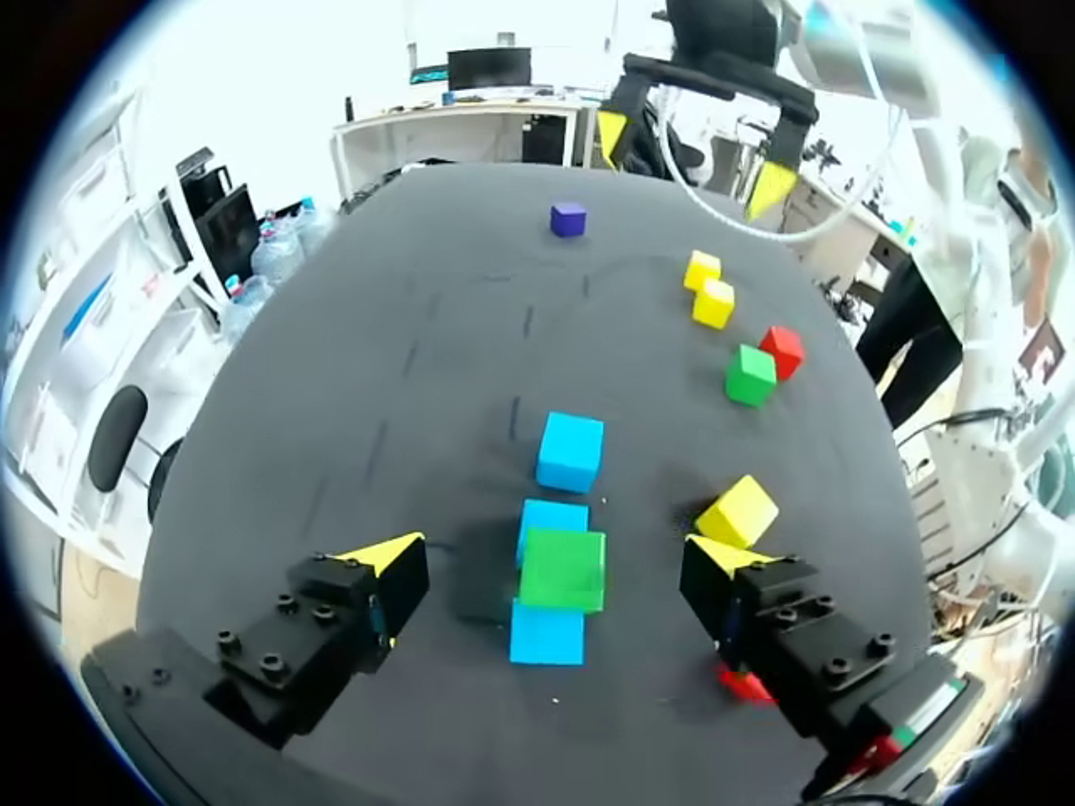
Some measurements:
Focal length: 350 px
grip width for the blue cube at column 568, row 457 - 3.1 cm
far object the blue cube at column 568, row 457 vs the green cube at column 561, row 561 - the blue cube
